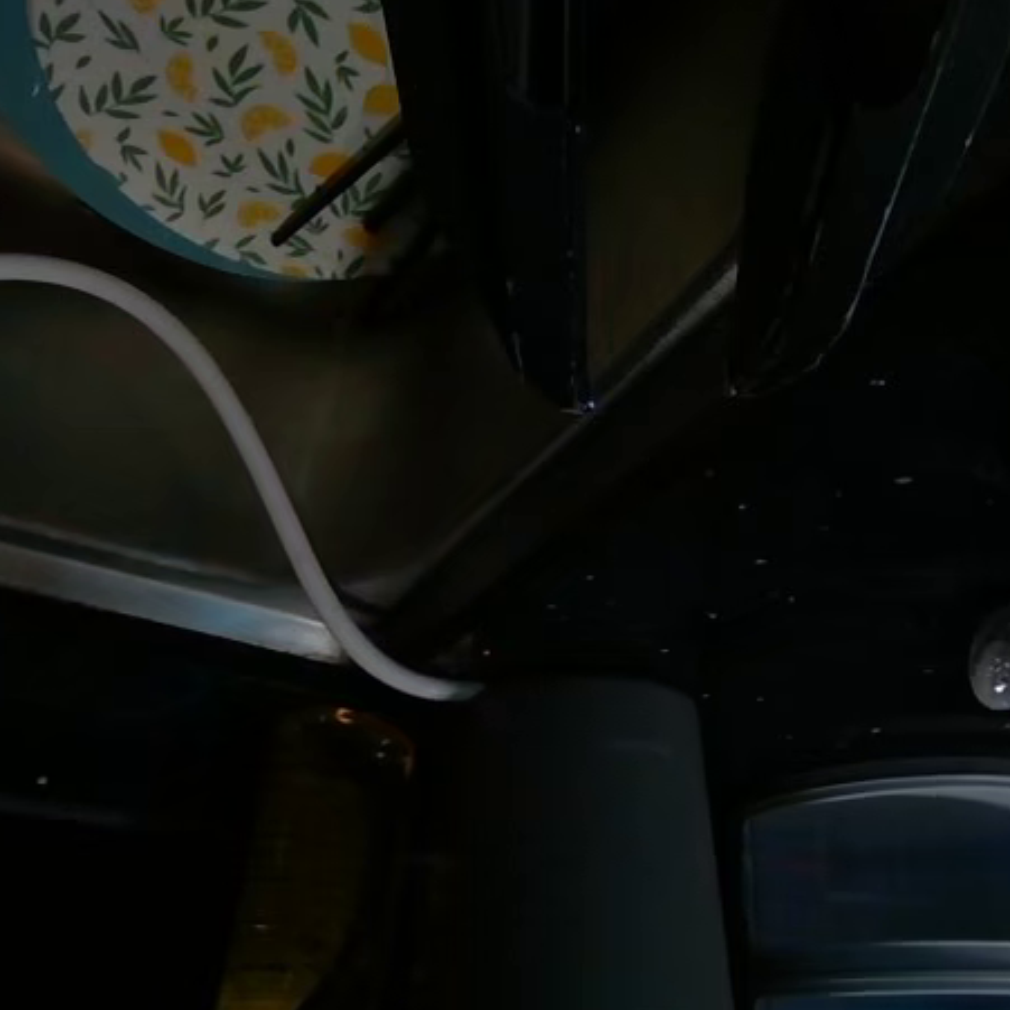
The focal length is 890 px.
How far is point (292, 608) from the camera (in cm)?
41.6
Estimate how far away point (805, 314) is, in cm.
9.0
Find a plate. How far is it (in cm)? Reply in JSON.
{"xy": [200, 95], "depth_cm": 37.8}
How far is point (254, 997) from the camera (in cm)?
40.1
